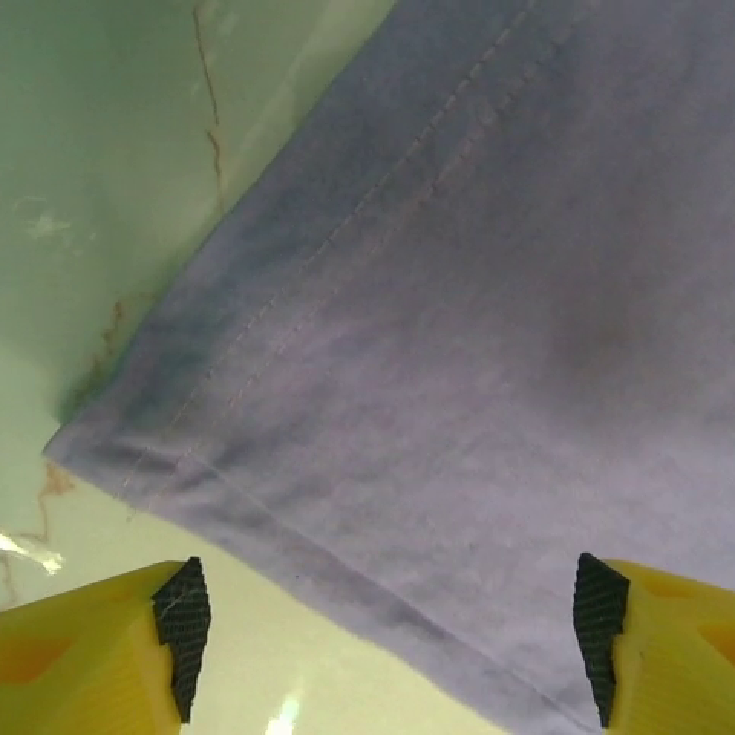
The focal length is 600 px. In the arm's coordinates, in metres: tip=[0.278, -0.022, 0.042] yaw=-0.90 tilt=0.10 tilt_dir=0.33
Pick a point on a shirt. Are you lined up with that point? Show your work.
Shirt: pixel (532, 307)
Spot straight below the gripper: (383, 496)
Offset right in the image ≈ 0.026 m
Offset up in the image ≈ 0.038 m
Image right, in the arm's axes = (cos(yaw), sin(yaw)) = (cos(-0.90), sin(-0.90)) = (0.622, -0.783)
Image up, in the arm's axes = (-sin(yaw), cos(yaw)) = (0.783, 0.622)
Move = offset right * image right + offset up * image up = 0.026 * (0.622, -0.783) + 0.038 * (0.783, 0.622) = (0.046, 0.003) m
Target = tip + move = (0.278, -0.022) + (0.046, 0.003) = (0.324, -0.019) m
Distance to move = sqrt(0.046^2 + 0.003^2) = 0.046 m
Lined up (within 0.02 m)? 0.046 >= 0.02, so no
